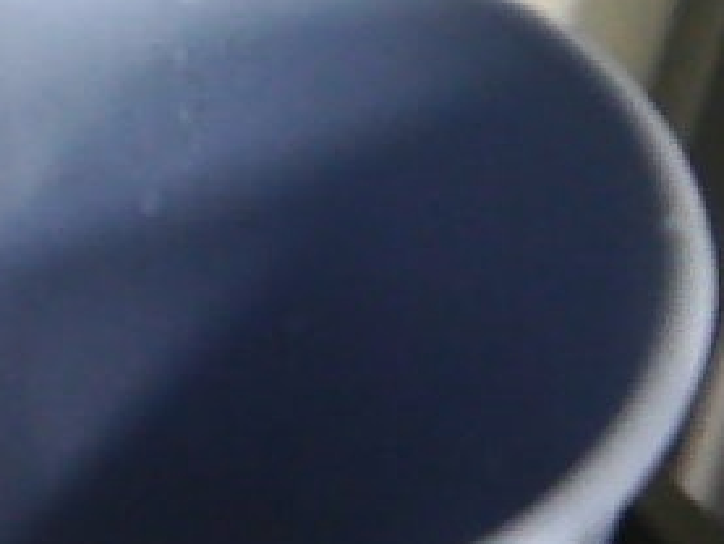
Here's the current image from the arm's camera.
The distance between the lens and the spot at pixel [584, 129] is 0.113 meters.
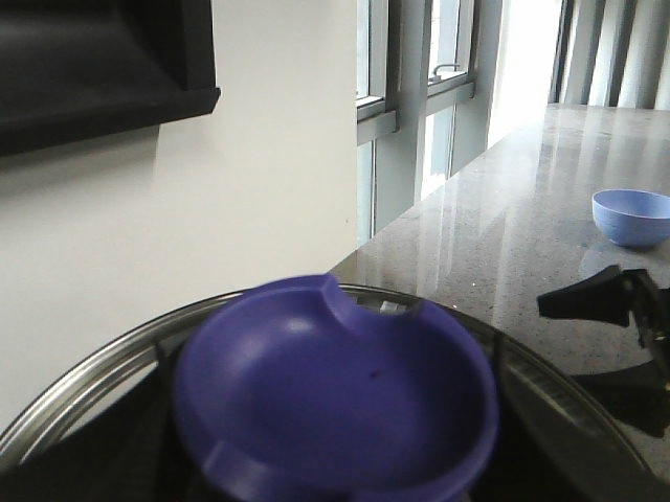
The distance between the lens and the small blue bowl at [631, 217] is 0.837 meters.
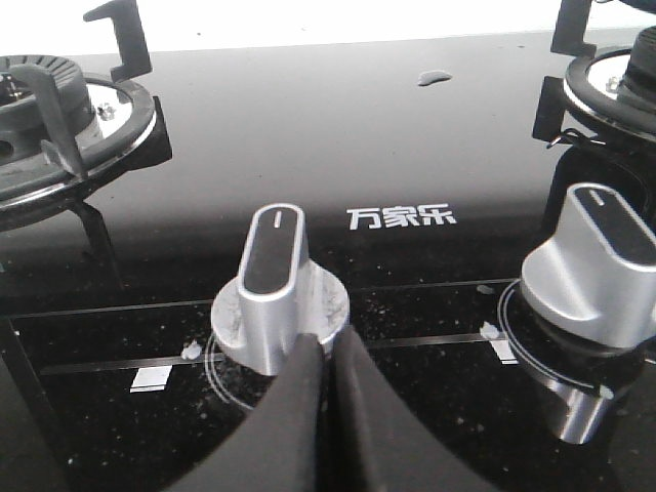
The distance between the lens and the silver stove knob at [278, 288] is 0.128 meters.
